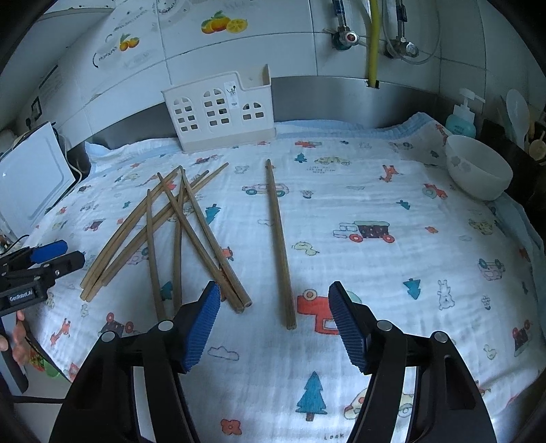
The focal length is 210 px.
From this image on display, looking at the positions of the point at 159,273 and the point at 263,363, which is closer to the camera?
the point at 263,363

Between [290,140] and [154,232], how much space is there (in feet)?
0.891

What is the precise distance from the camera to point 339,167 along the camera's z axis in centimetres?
26.6

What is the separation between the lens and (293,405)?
92mm

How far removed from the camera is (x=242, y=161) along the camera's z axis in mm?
308

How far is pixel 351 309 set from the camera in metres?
0.084

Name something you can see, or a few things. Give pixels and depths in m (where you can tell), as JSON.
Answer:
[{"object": "white bowl", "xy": [478, 174]}, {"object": "white house-shaped utensil holder", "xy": [218, 112], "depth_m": 0.314}, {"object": "teal soap bottle", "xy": [461, 119]}]

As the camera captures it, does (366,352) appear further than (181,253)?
No

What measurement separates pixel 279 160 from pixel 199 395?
292 millimetres

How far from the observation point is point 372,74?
0.314 m

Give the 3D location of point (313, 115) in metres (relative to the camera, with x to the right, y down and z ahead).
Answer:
(0.088, -0.250, 0.397)

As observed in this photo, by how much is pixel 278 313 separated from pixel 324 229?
0.089 metres

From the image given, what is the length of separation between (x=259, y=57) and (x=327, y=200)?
0.360m

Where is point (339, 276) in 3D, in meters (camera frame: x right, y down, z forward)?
(0.051, 0.034, 0.153)

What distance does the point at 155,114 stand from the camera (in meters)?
0.391

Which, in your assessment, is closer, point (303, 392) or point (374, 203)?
point (303, 392)

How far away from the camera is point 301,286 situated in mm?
151

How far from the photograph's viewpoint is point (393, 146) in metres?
0.309
